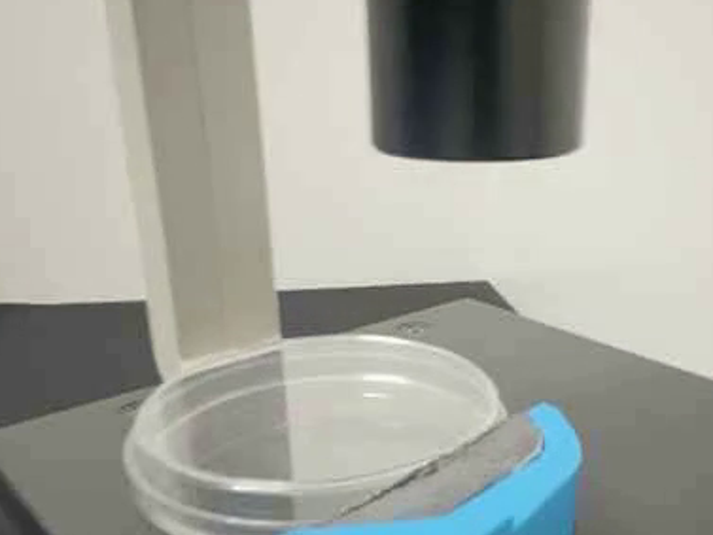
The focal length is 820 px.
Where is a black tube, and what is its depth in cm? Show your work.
Location: (481, 19)
Edge pixels: (367, 23), (587, 23)
Apparent size = 587 - 367 = 220 px
Actual size ≈ 4.2 cm
Depth = focal length × actual size / apparent size = 820 × 4.2 / 220 = 15.7 cm
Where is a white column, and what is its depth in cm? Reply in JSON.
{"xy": [188, 110], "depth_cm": 26.0}
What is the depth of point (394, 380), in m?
0.225
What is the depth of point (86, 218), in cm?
89.6
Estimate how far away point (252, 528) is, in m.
0.170
